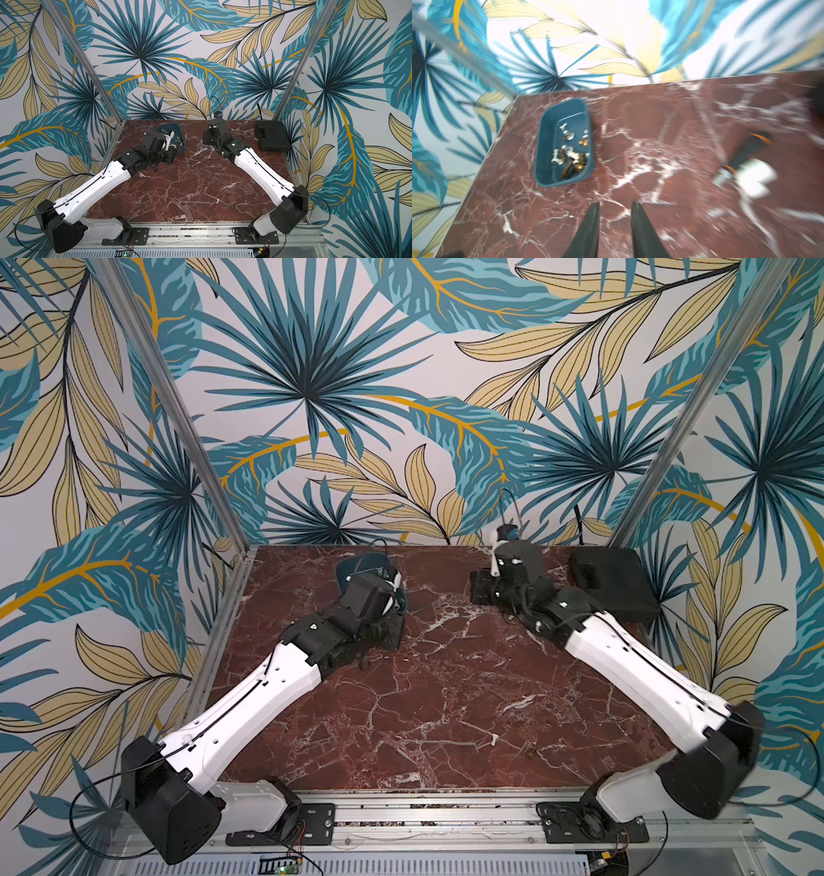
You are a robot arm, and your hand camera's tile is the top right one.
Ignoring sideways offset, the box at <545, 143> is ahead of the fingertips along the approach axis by 324 millimeters.
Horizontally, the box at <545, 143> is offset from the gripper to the left.
